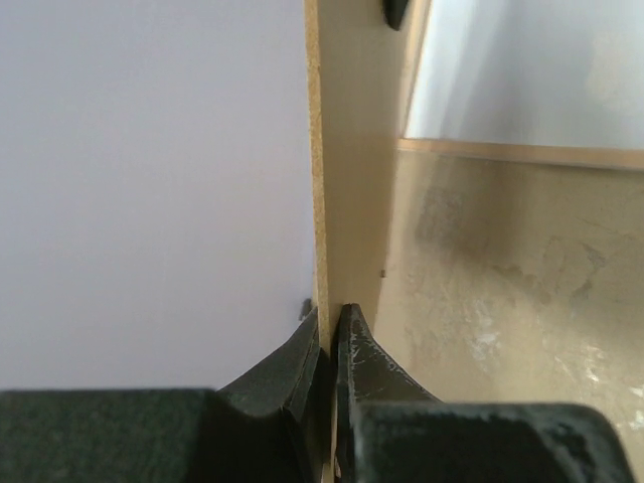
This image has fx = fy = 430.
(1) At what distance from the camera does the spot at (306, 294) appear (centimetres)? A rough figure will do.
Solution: 78
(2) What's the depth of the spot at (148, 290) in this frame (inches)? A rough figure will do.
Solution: 25
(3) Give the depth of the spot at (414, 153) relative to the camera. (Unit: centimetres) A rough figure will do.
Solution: 57
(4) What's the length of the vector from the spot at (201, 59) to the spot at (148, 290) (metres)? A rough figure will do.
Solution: 0.34
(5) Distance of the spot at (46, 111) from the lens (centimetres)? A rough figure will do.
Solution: 56
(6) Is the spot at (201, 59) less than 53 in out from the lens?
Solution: Yes
